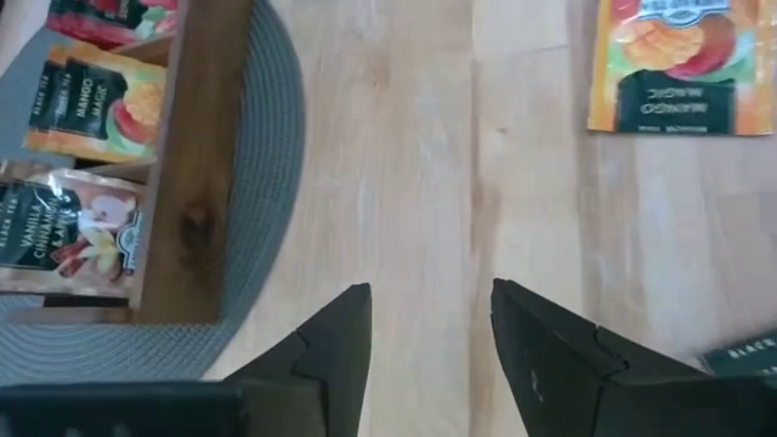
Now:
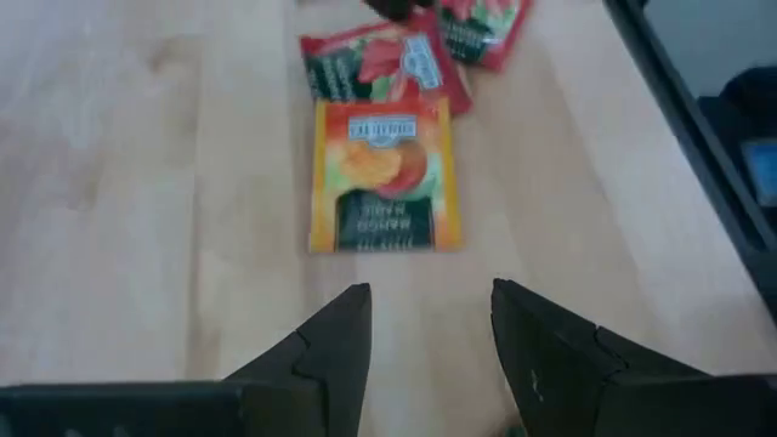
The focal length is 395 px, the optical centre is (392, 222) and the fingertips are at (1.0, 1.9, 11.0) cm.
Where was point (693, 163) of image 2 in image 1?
out of view
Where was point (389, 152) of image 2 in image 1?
[689, 29]
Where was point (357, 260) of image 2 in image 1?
[636, 143]
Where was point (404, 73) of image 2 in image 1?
out of view
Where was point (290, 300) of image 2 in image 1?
[565, 175]
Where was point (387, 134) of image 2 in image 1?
[690, 8]
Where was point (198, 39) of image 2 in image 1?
out of view
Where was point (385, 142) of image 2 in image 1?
[686, 18]
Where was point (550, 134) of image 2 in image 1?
out of view
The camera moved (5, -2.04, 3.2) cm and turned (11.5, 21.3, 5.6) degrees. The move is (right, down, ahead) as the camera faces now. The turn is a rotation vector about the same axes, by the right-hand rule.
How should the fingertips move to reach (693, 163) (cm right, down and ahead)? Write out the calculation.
In image 1: out of view, so can't triangulate
Estimated depth ≈ 18.1 cm
Right of the camera ≈ 14.0 cm
Down from the camera ≈ -2.8 cm
Offset = (right, down, depth) - fingertips = (14.0, -2.8, 18.1) - (1.0, 1.9, 11.0) = (13.0, -4.7, 7.1) cm
Between the fingers? no
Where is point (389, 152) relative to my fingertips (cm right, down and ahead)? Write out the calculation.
In image 1: (689, 29)
Lens distortion: small
With the camera's turn undone = (689, 29) rotated by (-11.5, -21.3, -5.6) degrees = (479, 127)
Disparity in x = 479 - 389 = 90 px
Pixels from centre = 479 - 392 = 87 px
Depth = (focal length * move right - pixels from centre * move ahead) / disparity = (395 * 5 - 87 * 3.2) / 90 = (1975 - 278.4) / 90 = 1696.6 / 90 = 18.9 cm
Right of the camera = (x - centre x) * depth / focal length = (389 - 392) * 18.9 / 395 = -0.1 cm
Down from the camera = (y - centre y) * depth / focal length = (152 - 222) * 18.9 / 395 = -3.3 cm
Offset = (right, down, depth) - fingertips = (-0.1, -3.3, 18.9) - (1.0, 1.9, 11.0) = (-1.1, -5.2, 7.9) cm
Between the fingers? no
